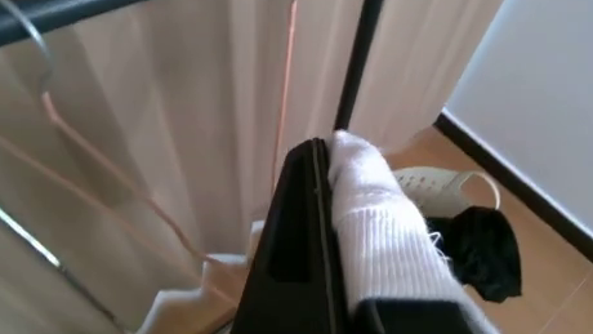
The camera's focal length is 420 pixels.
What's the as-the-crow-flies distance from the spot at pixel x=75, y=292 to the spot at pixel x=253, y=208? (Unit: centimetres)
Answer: Somewhere around 51.7 cm.
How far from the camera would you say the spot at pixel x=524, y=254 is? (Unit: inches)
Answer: The camera is 60.4 in from the spot at pixel x=524, y=254.
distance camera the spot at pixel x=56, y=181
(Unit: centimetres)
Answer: Roughly 67.4 cm.
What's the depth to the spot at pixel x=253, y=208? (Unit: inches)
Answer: It's about 49.4 in away.
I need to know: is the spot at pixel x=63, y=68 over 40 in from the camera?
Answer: No
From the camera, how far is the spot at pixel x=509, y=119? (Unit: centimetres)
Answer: Looks like 155.0 cm.
